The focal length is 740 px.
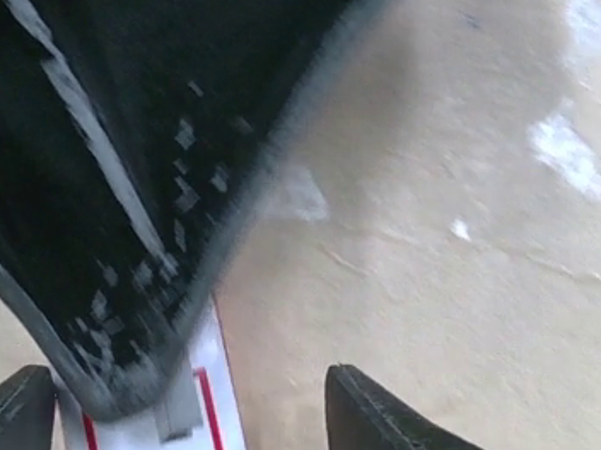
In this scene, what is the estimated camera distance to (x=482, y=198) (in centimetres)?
19.0

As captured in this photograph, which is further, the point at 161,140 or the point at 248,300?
the point at 248,300

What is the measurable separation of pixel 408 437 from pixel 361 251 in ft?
0.266

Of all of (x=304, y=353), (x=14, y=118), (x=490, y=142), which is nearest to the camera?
(x=14, y=118)

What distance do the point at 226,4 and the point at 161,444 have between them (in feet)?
0.293

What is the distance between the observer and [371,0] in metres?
0.096

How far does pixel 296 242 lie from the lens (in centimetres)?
17.9

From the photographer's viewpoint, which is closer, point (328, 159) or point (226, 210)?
point (226, 210)

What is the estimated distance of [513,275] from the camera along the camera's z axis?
7.33 inches

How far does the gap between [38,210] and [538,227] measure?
129 mm

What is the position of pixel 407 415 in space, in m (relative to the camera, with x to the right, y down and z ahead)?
(0.016, 0.029, 0.115)

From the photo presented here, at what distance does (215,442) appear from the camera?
14.9 centimetres

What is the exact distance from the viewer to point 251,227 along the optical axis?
17.8 cm

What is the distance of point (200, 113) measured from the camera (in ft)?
0.343

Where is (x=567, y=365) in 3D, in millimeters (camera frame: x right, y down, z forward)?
(62, 34, 183)

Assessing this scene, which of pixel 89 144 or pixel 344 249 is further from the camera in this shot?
pixel 344 249

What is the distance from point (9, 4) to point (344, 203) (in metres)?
0.109

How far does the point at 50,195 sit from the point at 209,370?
0.063 metres

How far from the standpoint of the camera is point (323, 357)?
6.81 inches

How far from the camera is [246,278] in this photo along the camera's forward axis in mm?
174

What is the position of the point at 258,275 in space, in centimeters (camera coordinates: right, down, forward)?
(-1.0, 1.2, 17.5)

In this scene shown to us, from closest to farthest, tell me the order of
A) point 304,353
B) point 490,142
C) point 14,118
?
point 14,118, point 304,353, point 490,142

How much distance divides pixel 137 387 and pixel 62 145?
0.152 ft
